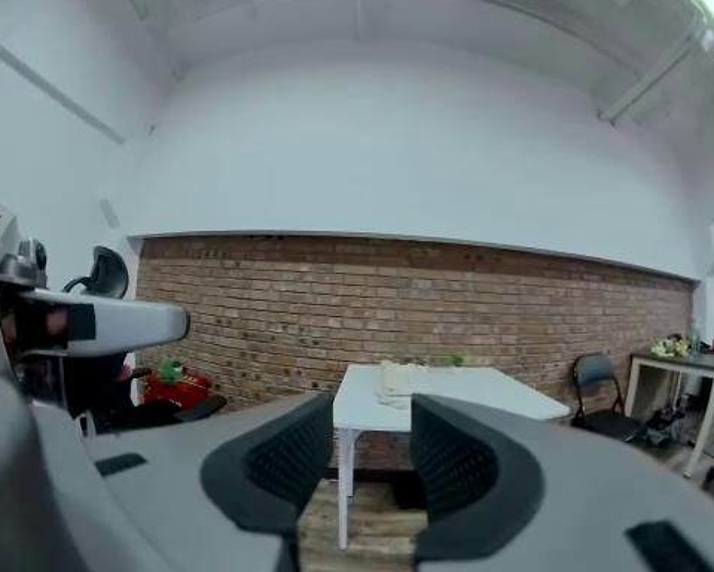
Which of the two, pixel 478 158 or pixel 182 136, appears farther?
pixel 182 136

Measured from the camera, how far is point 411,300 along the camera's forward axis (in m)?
1.156

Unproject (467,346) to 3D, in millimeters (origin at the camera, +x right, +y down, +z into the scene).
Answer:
(592, 326, 1103)

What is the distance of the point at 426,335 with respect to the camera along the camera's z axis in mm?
1130

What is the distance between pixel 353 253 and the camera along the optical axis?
3.960ft

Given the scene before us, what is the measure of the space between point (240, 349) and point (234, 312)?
8.63 inches

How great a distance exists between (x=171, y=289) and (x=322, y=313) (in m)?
1.086

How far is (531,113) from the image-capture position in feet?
3.452

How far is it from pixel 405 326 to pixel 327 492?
1.137 meters

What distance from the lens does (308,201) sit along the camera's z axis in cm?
110.8

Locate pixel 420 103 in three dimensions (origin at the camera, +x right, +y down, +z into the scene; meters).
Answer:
(0.371, -1.116, 1.116)

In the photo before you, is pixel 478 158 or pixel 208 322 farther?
pixel 208 322

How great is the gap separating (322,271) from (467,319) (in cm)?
83.0

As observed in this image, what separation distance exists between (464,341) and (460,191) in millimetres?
798

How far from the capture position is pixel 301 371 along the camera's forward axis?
117.3 centimetres

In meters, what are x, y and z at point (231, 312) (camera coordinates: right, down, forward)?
(-0.744, 0.154, 1.243)

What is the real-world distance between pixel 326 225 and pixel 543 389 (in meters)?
1.571

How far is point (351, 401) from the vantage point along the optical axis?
0.699 meters

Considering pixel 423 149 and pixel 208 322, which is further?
pixel 208 322

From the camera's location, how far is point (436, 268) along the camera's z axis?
3.802 ft

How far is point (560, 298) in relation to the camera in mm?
1069
